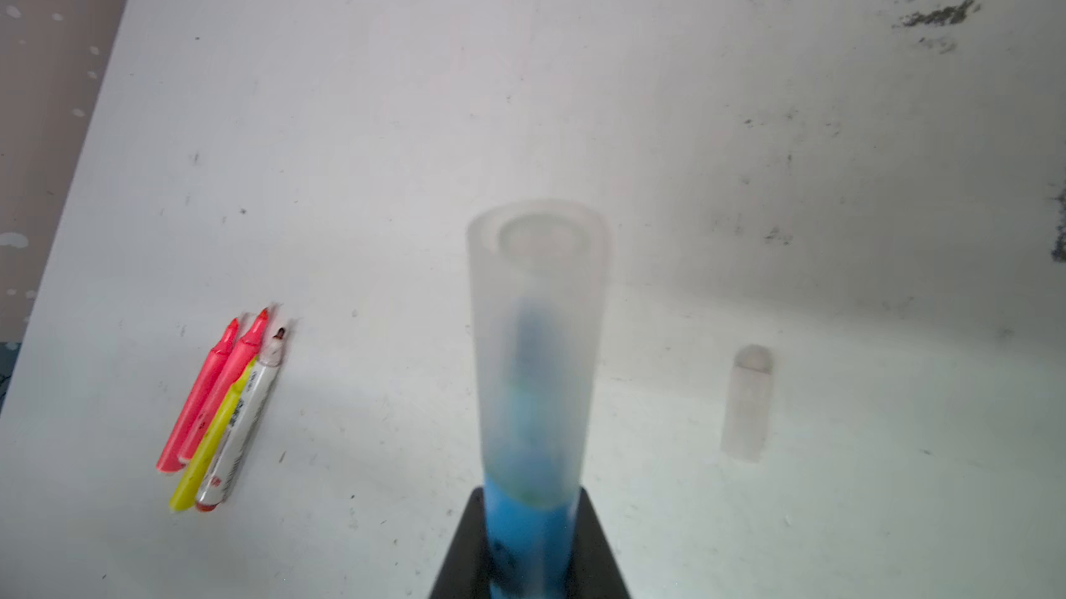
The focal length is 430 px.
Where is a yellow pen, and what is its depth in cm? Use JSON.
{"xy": [200, 462], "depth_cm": 30.7}
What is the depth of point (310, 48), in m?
0.362
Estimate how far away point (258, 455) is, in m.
0.303
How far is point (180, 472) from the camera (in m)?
0.333
